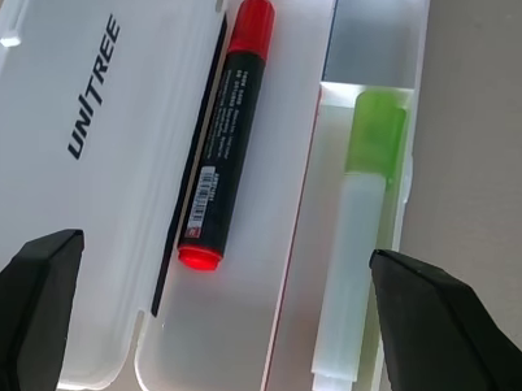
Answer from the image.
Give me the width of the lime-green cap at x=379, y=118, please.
That'd be about 18 mm.
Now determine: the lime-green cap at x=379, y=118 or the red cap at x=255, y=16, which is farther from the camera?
The red cap, by depth.
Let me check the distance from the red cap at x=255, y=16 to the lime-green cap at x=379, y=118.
Looks like 76 mm.
